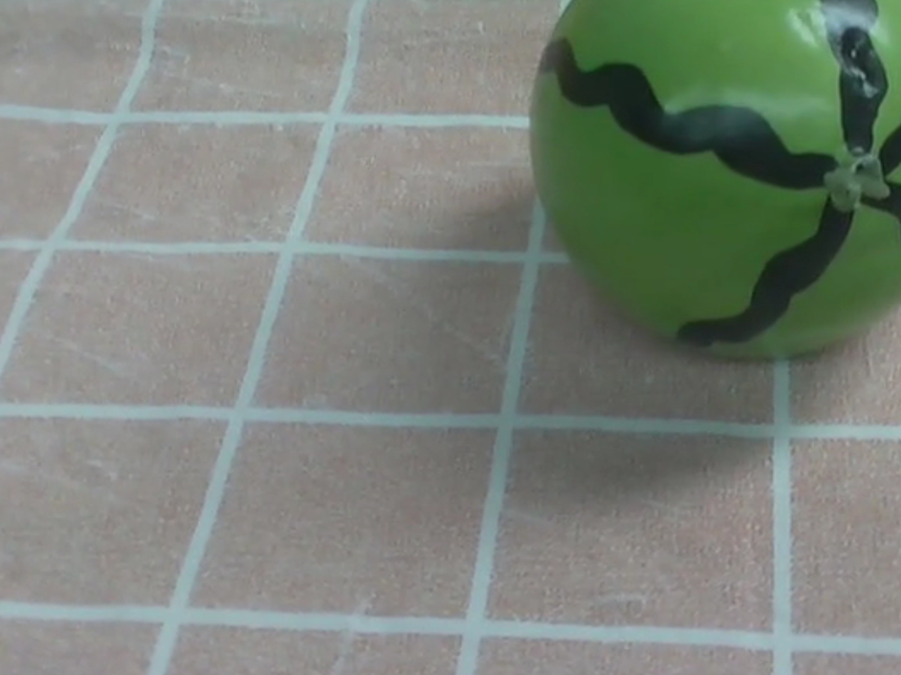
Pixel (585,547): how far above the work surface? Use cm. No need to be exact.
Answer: roughly 0 cm
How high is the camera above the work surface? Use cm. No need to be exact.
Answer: roughly 22 cm
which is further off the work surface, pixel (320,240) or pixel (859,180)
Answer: pixel (859,180)
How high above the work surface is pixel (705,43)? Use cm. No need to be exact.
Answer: roughly 7 cm
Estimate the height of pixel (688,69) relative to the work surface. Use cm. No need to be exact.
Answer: roughly 7 cm
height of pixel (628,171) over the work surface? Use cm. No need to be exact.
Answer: roughly 5 cm
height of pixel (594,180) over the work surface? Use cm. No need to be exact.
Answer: roughly 5 cm
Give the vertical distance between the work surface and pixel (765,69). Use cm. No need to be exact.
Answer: roughly 7 cm
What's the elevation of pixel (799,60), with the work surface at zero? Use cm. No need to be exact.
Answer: roughly 7 cm
